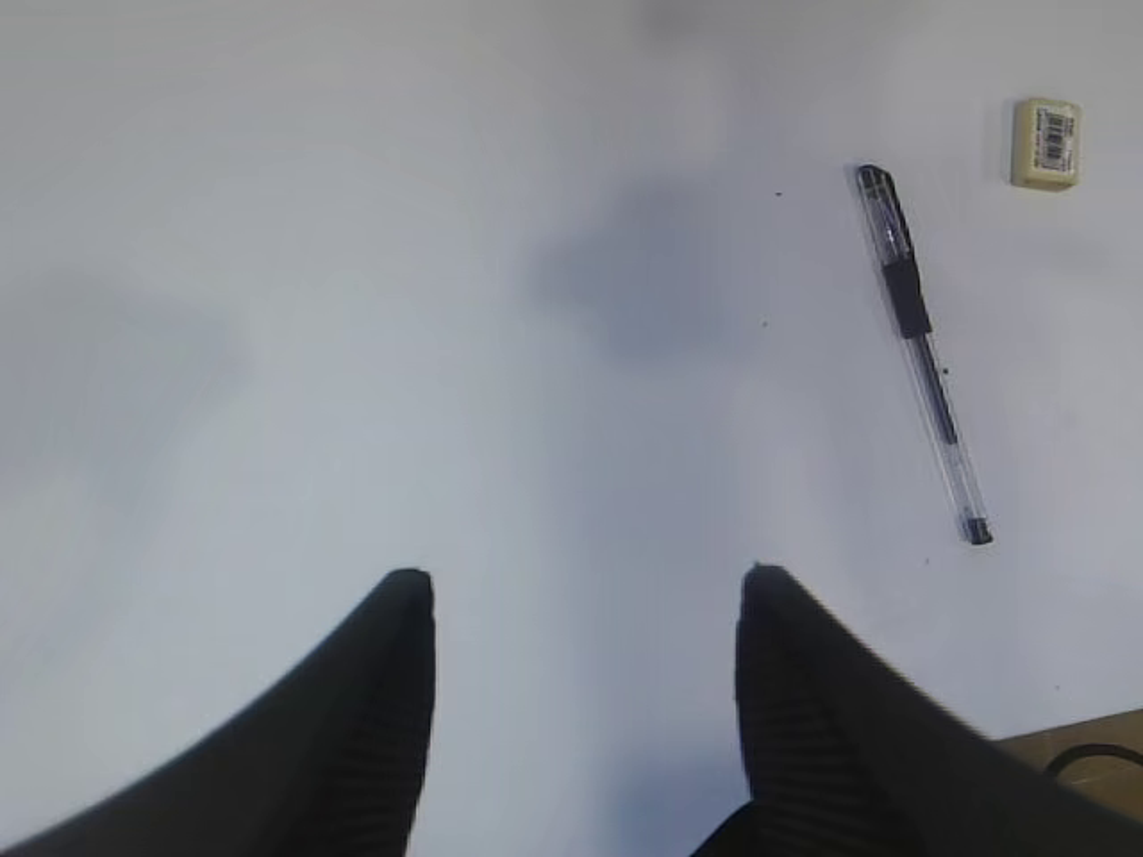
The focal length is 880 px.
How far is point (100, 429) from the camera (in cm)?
29.7
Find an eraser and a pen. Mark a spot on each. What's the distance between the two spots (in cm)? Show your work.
Eraser: pixel (1043, 141), depth ≈ 34.6 cm
Pen: pixel (918, 350), depth ≈ 34.3 cm
Offset across the image ≈ 9.5 cm
Depth offset = 34.6 − 34.3 = 0.3 cm
Distance = √(offset across the image² + depth offset²) = √(9.5² + 0.3²) = 9.5 cm
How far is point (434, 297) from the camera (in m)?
0.32
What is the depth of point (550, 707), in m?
0.32
